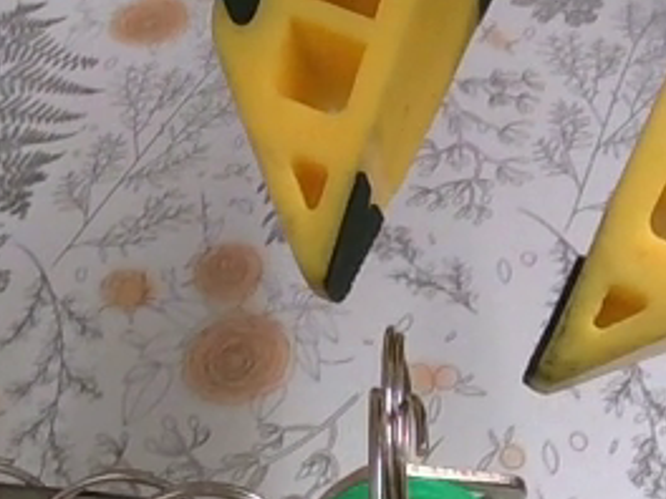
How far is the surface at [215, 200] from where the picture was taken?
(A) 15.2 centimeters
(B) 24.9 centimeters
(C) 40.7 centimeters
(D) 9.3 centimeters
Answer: (C)
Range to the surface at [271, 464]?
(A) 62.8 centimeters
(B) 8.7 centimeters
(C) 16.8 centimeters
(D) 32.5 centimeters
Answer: (D)
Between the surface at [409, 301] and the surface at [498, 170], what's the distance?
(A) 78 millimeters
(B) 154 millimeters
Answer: (A)
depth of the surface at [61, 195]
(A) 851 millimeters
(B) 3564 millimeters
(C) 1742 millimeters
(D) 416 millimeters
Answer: (D)
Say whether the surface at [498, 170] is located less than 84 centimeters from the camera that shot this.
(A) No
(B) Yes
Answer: (B)
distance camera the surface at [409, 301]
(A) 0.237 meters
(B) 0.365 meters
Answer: (B)
